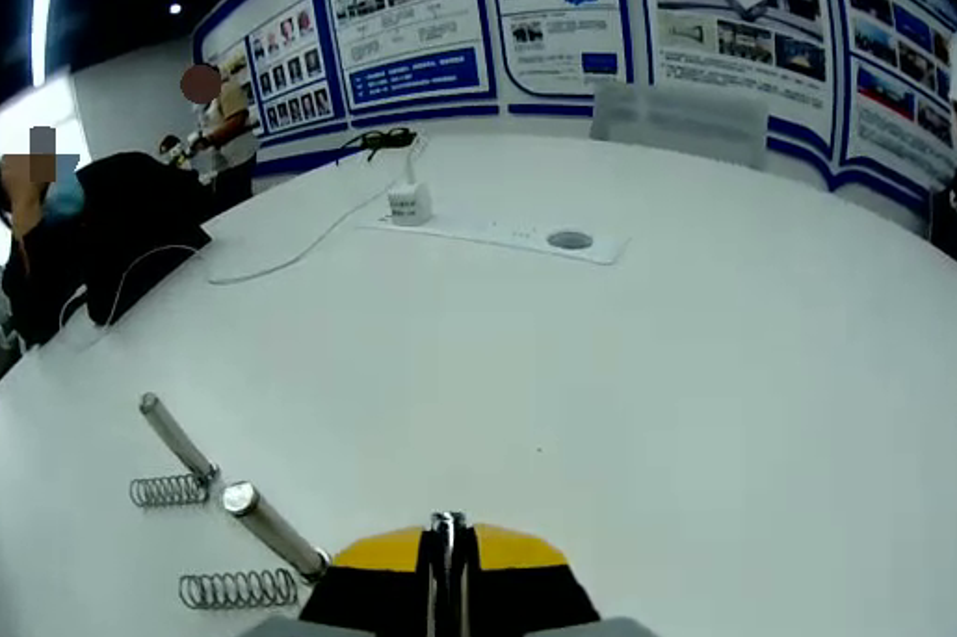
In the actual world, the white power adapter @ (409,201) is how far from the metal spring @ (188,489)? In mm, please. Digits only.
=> 323
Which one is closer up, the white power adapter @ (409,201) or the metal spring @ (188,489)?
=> metal spring
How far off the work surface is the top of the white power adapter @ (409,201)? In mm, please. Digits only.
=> 44
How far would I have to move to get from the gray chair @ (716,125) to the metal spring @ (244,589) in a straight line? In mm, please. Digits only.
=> 1003
